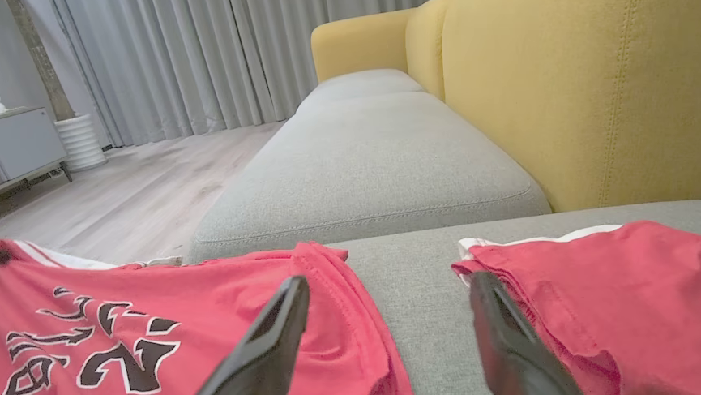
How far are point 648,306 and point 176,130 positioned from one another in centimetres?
400.2

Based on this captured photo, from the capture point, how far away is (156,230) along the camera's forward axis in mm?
1653

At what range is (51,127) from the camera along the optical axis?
8.843 ft

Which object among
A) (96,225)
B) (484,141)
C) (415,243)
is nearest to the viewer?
(415,243)

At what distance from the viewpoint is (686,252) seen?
22.6 cm

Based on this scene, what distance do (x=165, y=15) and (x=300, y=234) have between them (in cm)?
352.4

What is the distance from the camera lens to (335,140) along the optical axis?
87.8cm

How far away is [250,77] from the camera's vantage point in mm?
3620

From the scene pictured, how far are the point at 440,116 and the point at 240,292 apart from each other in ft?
2.60

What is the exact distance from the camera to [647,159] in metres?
0.47

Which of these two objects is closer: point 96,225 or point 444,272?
point 444,272

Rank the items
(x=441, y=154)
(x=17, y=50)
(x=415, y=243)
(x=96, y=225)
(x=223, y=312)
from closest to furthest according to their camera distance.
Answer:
(x=223, y=312)
(x=415, y=243)
(x=441, y=154)
(x=96, y=225)
(x=17, y=50)

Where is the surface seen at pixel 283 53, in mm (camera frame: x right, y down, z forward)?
(-544, -1172, 3550)

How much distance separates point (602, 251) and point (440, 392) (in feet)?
0.48

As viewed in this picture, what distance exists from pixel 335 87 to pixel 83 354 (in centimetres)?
187.4

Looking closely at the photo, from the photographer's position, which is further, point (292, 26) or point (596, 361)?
point (292, 26)

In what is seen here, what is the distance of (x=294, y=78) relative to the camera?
3.61m

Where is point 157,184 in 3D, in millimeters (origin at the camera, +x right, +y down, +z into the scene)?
(-1064, -63, 2335)

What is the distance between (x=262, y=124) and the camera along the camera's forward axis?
367.7 centimetres

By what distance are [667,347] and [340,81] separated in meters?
2.27

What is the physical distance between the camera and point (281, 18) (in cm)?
346.8

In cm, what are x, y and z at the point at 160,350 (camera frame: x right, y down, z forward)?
(-12.2, 9.8, 25.5)

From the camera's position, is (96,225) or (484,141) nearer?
(484,141)
